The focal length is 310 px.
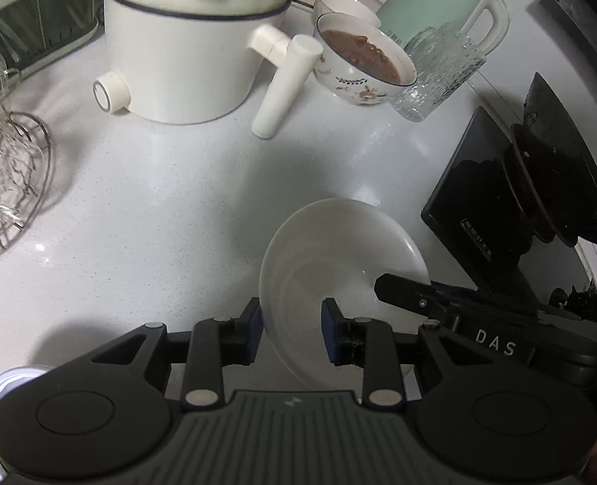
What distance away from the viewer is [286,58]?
0.675 feet

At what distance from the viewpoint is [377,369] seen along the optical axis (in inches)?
2.96

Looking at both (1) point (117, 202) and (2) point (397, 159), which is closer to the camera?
(1) point (117, 202)

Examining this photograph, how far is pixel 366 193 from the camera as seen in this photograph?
13.50 inches

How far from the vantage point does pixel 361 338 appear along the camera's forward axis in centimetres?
10.9

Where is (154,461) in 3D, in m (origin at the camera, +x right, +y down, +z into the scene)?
(-0.025, 0.039, 0.040)

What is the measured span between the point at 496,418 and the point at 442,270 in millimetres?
334

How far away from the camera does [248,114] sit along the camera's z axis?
317mm

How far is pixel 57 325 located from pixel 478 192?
0.55 meters

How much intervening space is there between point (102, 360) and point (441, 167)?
47.1 centimetres

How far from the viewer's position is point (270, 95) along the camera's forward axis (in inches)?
9.53

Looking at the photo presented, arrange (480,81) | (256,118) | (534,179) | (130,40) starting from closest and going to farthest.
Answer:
(130,40) < (256,118) < (534,179) < (480,81)

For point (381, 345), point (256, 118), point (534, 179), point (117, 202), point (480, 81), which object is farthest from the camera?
point (480, 81)

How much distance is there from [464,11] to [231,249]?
0.51 m

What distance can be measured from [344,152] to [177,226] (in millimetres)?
208

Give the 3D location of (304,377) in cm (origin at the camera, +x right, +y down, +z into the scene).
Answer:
(0.3, 7.0, 15.1)

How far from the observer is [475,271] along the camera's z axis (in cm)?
36.4

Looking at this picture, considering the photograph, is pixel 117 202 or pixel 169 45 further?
pixel 117 202

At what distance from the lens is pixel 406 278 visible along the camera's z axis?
184 millimetres

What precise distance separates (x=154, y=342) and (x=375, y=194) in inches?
12.11

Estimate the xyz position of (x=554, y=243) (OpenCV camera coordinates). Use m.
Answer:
(0.602, 0.007, 0.551)

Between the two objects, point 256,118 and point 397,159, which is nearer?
point 256,118

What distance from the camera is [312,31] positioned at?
0.43 m
